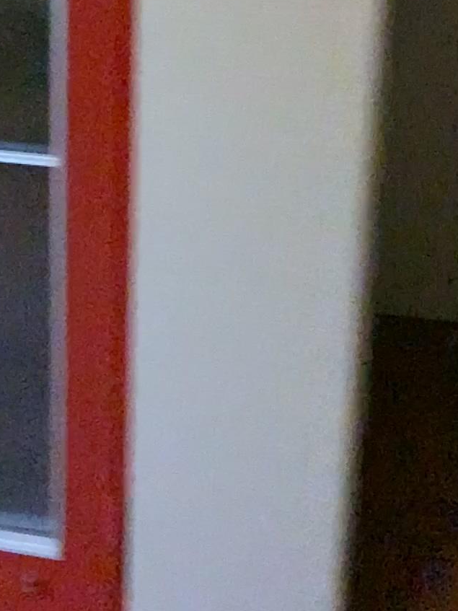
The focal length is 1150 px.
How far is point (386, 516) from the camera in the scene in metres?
3.15

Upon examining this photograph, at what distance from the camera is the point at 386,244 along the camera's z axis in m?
4.41

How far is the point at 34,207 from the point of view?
7.53 ft

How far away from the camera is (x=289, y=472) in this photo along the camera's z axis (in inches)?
85.0

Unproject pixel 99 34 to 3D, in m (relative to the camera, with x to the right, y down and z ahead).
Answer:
(-0.23, -0.49, 2.03)

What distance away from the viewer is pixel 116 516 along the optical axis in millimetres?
2268

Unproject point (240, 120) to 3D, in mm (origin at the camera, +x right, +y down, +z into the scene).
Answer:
(20, -312, 1938)

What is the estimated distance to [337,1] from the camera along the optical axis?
1.87 metres

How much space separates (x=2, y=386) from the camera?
96.7 inches

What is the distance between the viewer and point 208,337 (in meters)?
2.09

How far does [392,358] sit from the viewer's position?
4.15 metres
